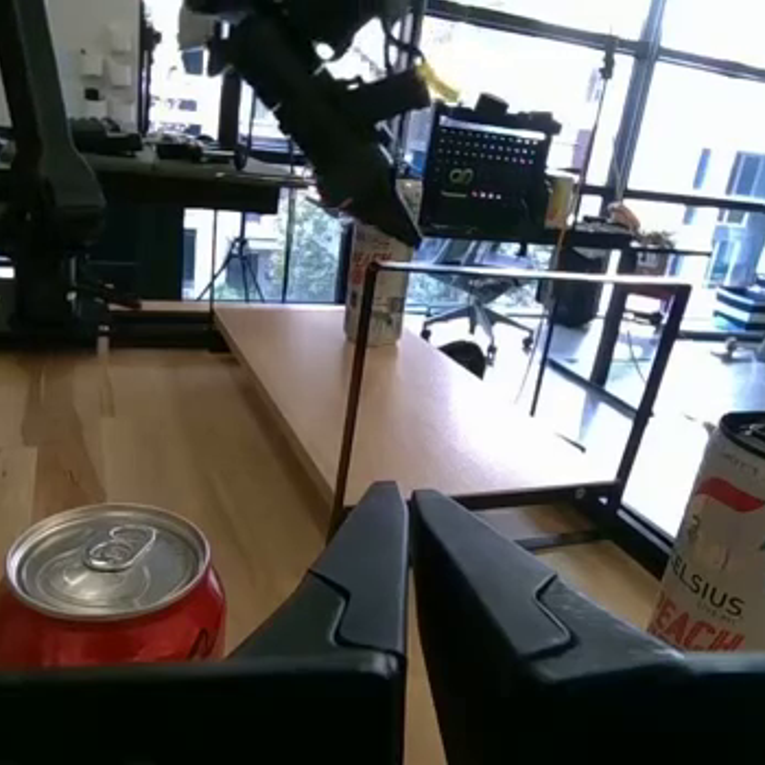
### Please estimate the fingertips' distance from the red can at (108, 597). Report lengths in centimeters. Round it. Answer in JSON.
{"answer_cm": 11}

